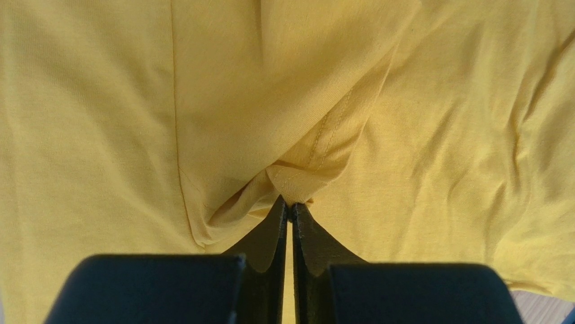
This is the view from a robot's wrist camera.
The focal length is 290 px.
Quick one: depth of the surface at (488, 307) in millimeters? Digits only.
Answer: 30
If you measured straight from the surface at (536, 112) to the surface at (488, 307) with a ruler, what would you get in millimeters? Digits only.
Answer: 189
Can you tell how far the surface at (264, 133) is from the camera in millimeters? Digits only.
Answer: 147
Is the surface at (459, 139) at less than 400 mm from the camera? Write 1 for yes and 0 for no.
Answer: 1
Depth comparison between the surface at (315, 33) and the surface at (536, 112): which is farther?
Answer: surface at (536, 112)
